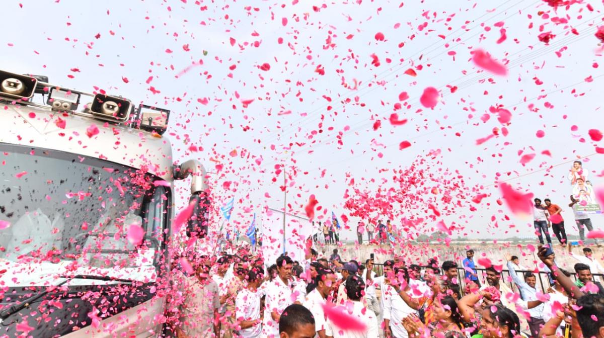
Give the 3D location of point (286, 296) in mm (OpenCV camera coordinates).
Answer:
(-235, 1955, 5398)

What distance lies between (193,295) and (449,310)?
3641 mm

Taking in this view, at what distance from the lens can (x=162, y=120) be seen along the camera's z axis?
490cm

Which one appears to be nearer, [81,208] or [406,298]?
[81,208]

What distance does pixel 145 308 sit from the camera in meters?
3.65

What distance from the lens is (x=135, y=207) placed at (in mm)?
4090

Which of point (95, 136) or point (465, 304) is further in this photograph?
point (465, 304)

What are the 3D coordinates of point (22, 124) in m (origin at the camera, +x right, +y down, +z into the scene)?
(-2.92, -0.46, 3.69)

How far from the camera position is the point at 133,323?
3.47m

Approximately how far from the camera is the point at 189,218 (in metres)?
4.35

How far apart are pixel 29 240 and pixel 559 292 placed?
622 cm

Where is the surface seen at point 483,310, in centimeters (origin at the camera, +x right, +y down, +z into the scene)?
(194, 151, 376)

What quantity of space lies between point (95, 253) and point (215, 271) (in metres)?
5.47

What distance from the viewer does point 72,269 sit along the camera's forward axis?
3357 millimetres

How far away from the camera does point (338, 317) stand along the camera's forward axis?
4.45m

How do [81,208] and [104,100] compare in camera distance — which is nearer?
[81,208]

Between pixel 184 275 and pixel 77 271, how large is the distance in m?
2.58

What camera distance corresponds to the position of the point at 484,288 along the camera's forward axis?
5512mm

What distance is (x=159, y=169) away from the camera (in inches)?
174

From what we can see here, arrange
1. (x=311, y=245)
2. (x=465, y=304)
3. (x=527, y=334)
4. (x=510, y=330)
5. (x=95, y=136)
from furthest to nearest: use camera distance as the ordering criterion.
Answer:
1. (x=311, y=245)
2. (x=527, y=334)
3. (x=465, y=304)
4. (x=95, y=136)
5. (x=510, y=330)

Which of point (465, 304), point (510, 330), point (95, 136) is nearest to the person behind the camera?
point (510, 330)

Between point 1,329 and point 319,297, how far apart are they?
11.3 feet

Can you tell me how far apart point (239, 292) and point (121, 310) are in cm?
258
